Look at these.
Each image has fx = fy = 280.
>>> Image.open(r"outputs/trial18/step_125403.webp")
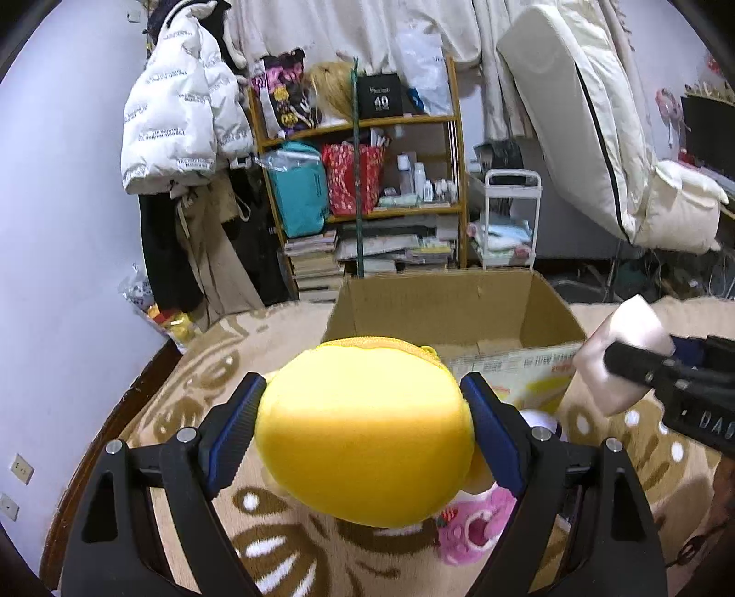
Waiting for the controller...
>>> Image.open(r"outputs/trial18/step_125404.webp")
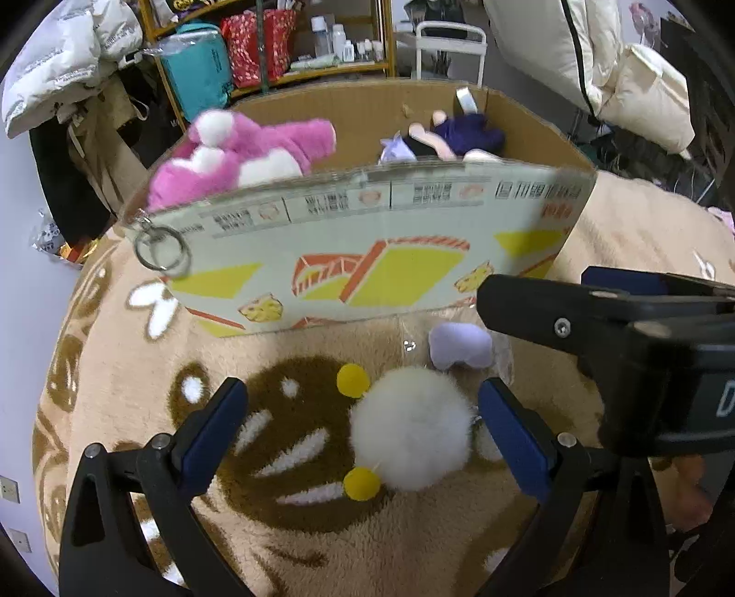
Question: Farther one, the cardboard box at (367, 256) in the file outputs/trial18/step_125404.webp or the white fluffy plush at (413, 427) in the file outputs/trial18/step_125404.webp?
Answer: the cardboard box

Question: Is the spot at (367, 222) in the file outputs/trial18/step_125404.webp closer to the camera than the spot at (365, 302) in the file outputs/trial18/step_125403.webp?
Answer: yes

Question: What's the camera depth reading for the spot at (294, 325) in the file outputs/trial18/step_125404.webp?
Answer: 17.7 cm

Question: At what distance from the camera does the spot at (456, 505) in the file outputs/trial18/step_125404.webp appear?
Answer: 12.2 cm

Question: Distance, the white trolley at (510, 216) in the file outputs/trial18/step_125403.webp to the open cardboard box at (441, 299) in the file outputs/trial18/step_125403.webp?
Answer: 88.5 cm

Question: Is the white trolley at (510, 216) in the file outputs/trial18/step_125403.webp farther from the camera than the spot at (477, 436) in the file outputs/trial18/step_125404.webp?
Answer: yes

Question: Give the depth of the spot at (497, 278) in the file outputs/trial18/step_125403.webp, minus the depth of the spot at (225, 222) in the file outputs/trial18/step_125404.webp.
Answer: 22.0 cm

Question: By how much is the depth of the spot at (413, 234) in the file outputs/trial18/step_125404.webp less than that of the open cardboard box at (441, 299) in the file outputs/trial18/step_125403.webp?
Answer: 21.9 cm

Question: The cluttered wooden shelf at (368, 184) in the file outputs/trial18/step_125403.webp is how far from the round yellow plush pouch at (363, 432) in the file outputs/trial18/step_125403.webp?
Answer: 92.0 cm

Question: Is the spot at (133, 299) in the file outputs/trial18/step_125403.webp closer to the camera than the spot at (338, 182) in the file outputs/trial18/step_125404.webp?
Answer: no

